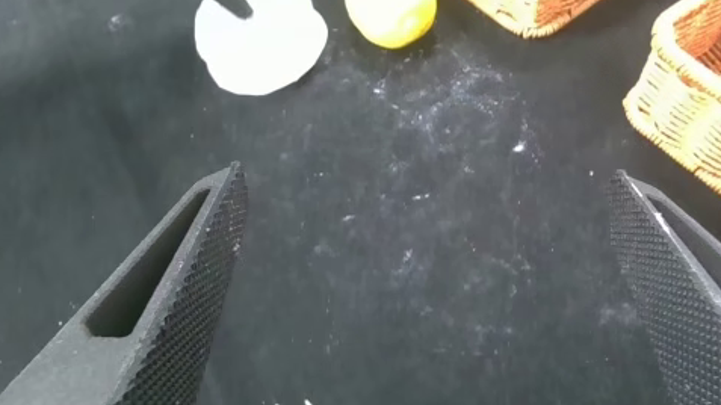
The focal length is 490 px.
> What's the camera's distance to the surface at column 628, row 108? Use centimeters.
32.2 centimeters, roughly.
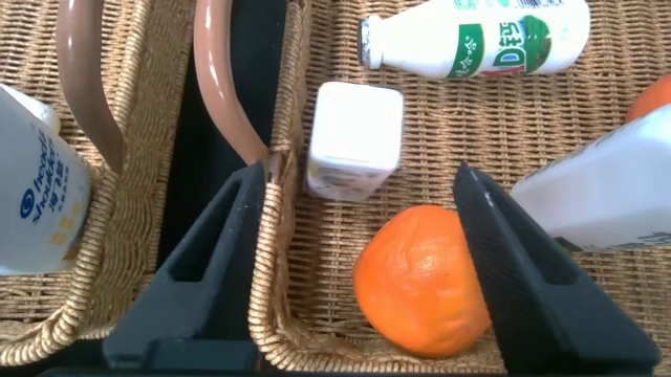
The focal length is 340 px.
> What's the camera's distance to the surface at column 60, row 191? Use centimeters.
13.5 centimeters, roughly.
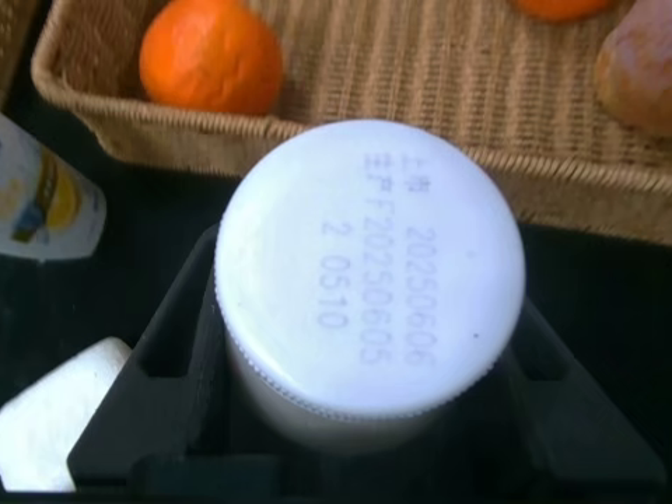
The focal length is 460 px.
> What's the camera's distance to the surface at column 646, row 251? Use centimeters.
25.8 centimeters, roughly.
